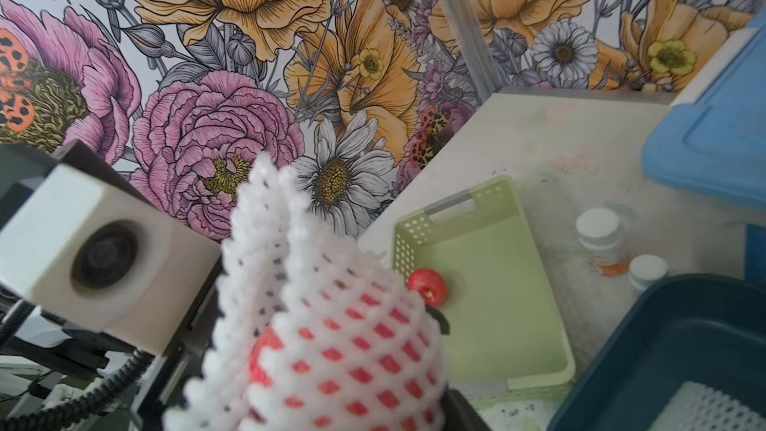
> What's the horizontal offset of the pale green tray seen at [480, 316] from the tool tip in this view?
Right by 7.9 in.
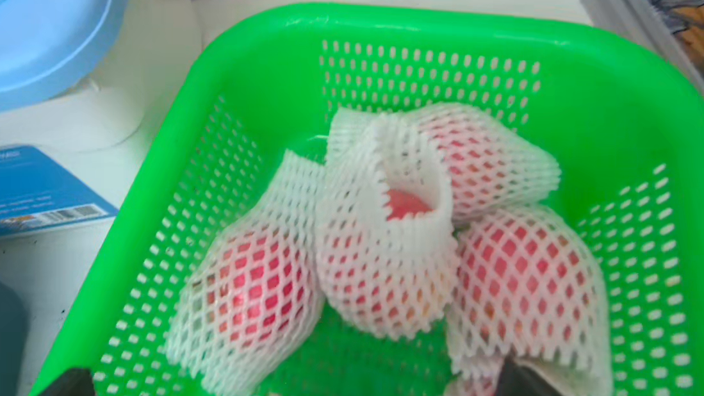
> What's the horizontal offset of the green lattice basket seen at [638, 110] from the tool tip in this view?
Right by 6.5 in.
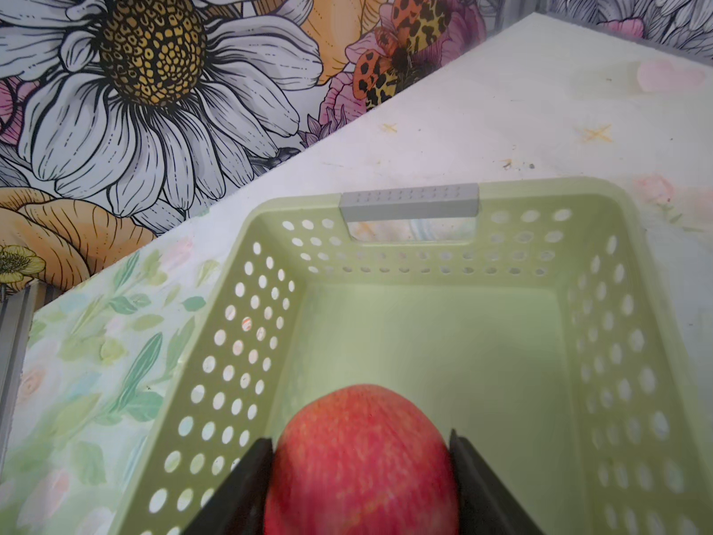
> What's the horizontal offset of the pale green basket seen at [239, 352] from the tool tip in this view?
Left by 3.1 in.
